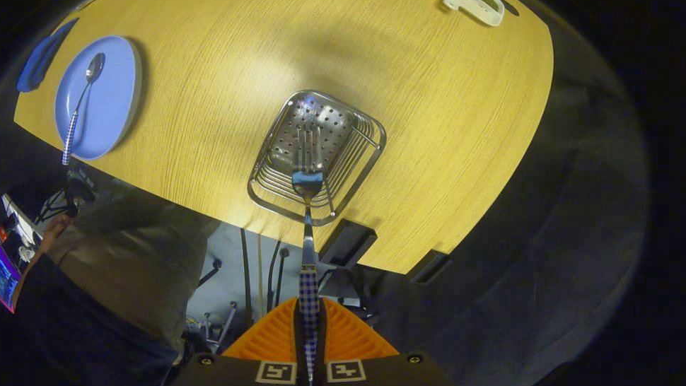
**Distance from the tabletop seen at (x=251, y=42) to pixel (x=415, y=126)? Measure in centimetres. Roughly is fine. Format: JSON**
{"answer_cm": 21}

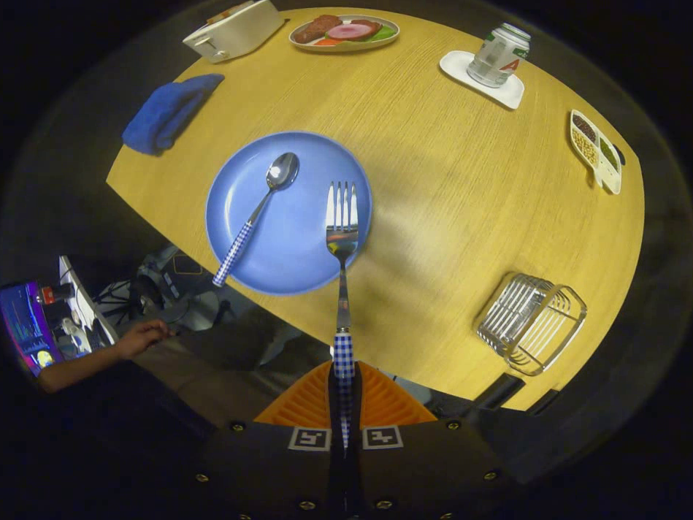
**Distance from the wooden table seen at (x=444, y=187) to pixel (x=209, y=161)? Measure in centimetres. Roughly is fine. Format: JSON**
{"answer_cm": 32}

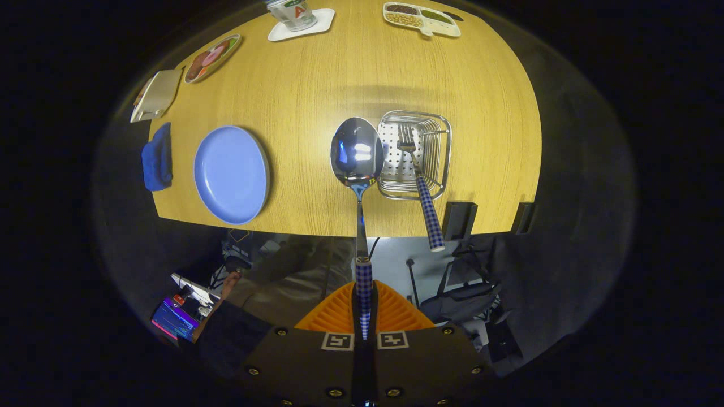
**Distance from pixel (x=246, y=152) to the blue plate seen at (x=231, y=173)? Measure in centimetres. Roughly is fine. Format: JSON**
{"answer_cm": 6}

